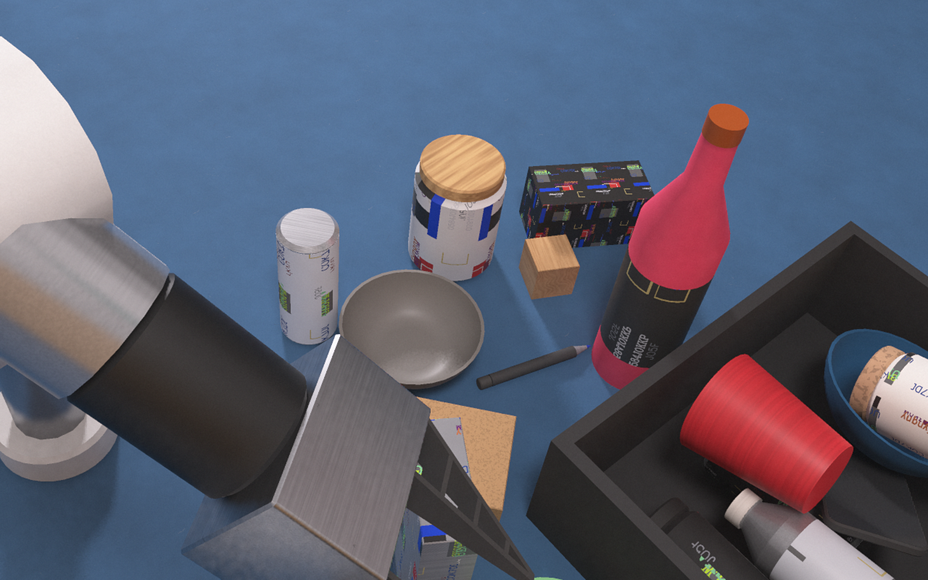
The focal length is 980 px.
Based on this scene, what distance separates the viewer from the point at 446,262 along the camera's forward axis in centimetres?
95.6

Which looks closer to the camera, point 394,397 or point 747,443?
point 394,397

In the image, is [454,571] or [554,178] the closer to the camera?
[454,571]

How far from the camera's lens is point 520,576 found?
432 mm

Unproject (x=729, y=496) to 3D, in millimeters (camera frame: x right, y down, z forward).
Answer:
(231, 180, 856)

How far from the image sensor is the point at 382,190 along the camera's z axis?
1057 mm

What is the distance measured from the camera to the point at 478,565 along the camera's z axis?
0.792 m

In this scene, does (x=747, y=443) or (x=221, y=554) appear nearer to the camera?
(x=221, y=554)

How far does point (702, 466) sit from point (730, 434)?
0.454 ft

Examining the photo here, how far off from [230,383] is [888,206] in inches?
39.01

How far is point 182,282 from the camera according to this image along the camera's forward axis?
1.107 feet

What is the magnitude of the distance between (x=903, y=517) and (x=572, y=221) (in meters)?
0.411

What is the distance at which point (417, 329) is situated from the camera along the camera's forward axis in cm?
93.5

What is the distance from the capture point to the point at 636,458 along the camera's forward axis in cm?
87.0

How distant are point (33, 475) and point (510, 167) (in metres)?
0.581

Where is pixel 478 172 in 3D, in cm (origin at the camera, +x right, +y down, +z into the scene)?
(1.3, -10.8, 90.7)

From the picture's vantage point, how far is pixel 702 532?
75.7 cm
